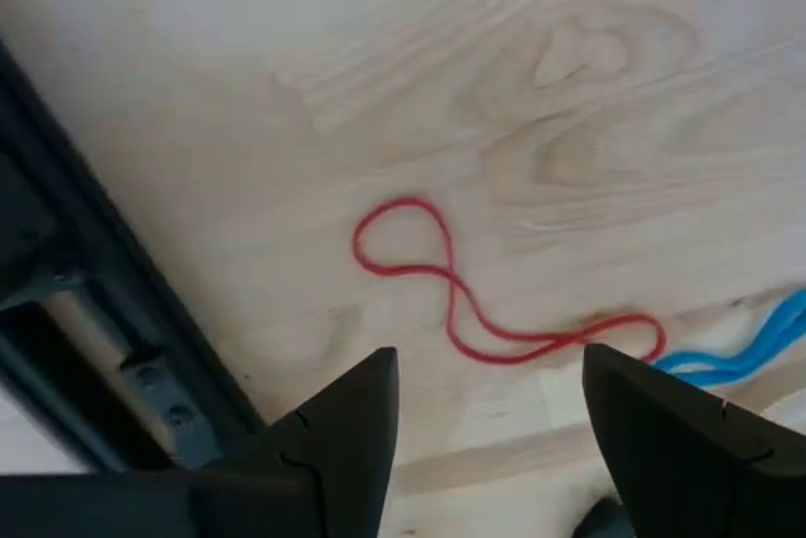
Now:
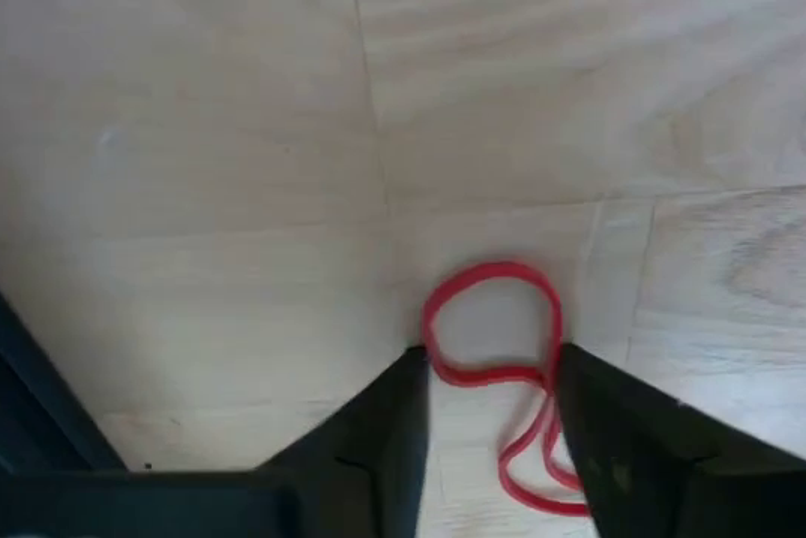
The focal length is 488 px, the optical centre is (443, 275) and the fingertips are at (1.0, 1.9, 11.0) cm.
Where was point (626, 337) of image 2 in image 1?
[493, 228]
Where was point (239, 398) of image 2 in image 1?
[287, 314]
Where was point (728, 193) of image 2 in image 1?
[510, 129]
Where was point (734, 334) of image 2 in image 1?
[559, 212]
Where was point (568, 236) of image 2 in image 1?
[433, 173]
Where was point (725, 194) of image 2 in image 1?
[509, 130]
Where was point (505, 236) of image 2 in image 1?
[396, 182]
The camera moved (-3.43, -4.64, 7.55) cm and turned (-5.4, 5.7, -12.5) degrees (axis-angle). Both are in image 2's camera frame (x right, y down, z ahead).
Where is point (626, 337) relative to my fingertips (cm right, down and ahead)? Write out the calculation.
In image 1: (493, 228)
Lens distortion: small
With the camera's turn undone = (493, 228) rotated by (5.4, -5.7, 12.5) degrees = (459, 189)
Parallax in x = 459 − 626 = -167 px
Pixels from centre = 459 − 443 = 16 px
Depth = (focal length × move right − pixels from centre × move ahead) / parallax = (488 × (-3.43) − 16 × 7.55) / (-167) = (-1673.84 − 120.8) / (-167) = -1794.64 / (-167) = 10.7 cm
Right of the camera = (x − centre x) × depth / focal length = (626 − 443) × 10.7 / 488 = 4.0 cm
Down from the camera = (y − centre y) × depth / focal length = (337 − 275) × 10.7 / 488 = 1.4 cm
From the fingertips = (right, down, depth) − fingertips = (4.0, 1.4, 10.7) − (1.0, 1.9, 11.0) = (3.0, -0.5, -0.3) cm
Would closing now pinch that exact spot? maybe
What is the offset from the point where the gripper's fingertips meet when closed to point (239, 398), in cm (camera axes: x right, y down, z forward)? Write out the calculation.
In image 1: (287, 314)
Lens distortion: small
With the camera's turn undone = (287, 314) rotated by (5.4, -5.7, 12.5) degrees = (232, 227)
Parallax in y = 227 − 398 = -171 px
Pixels from centre = 227 − 275 = -48 px
Depth = (focal length × move down − pixels from centre × move ahead) / parallax = (488 × (-4.64) − (-48) × 7.55) / (-171) = (-2264.32 − (-362.4)) / (-171) = -1901.92 / (-171) = 11.1 cm
Right of the camera = (x − centre x) × depth / focal length = (239 − 443) × 11.1 / 488 = -4.6 cm
Down from the camera = (y − centre y) × depth / focal length = (398 − 275) × 11.1 / 488 = 2.8 cm
From the fingertips = (right, down, depth) − fingertips = (-4.6, 2.8, 11.1) − (1.0, 1.9, 11.0) = (-5.6, 0.9, 0.1) cm
Would closing now pinch that exact spot? no
